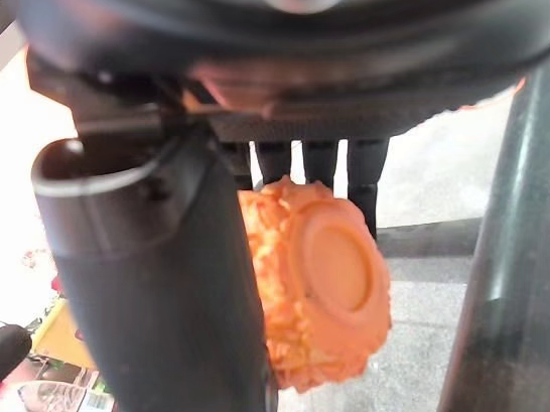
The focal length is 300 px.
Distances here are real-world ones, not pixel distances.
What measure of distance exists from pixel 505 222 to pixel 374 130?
15.9cm

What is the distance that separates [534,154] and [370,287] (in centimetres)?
16.1

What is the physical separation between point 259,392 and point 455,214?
60.8 cm

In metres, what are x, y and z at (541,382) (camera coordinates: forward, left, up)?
(0.119, -0.115, -0.076)

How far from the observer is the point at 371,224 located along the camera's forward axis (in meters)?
0.144

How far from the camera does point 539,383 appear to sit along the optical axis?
11.9cm

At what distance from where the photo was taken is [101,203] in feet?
0.145

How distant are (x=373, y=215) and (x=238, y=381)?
101 mm

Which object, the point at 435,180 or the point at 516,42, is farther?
the point at 435,180

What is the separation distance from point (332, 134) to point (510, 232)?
0.526 feet

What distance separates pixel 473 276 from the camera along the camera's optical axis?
176 mm

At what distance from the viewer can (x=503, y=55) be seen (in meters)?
0.048

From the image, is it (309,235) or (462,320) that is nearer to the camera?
(309,235)

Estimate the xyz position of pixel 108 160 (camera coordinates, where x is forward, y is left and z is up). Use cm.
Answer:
(5.1, 2.7, 0.7)

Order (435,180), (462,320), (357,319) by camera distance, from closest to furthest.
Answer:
(357,319) < (462,320) < (435,180)

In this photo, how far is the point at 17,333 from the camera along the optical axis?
5.68 inches

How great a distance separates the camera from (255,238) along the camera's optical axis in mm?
107

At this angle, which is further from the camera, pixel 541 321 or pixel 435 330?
pixel 435 330

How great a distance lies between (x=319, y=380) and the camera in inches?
3.68

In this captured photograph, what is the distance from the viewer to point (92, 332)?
2.05 inches

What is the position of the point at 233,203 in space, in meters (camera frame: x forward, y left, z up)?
(0.060, 0.008, 0.000)

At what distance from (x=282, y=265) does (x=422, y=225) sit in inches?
23.51

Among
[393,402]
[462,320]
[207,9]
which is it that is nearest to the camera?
[207,9]
